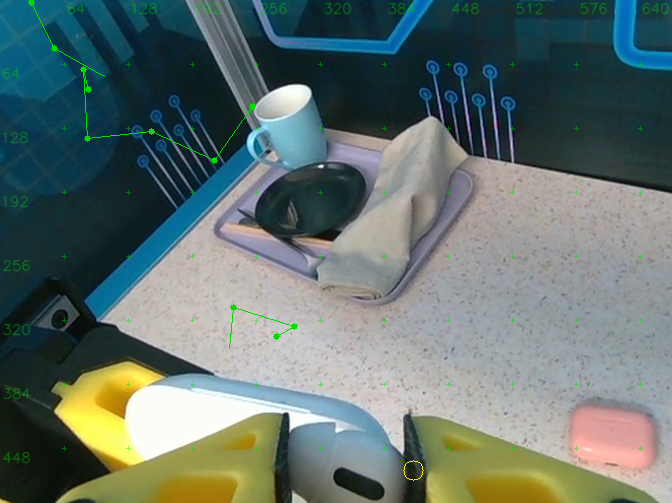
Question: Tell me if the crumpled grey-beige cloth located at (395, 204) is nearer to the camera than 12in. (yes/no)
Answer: No.

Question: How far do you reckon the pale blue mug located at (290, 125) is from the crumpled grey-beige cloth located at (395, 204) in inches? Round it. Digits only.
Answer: 8

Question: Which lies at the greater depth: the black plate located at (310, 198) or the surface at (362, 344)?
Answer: black plate located at (310, 198)

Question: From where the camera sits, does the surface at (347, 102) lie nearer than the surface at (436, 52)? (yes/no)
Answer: No.

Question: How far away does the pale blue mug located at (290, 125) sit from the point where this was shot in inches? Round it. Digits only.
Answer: 28

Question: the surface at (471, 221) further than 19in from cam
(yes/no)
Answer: Yes.

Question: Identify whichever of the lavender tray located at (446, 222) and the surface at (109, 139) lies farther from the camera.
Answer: surface at (109, 139)

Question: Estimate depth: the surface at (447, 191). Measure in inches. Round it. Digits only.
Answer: 26

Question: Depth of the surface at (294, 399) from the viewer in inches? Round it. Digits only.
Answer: 4

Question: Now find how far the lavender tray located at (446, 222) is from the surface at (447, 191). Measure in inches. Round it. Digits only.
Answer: 2

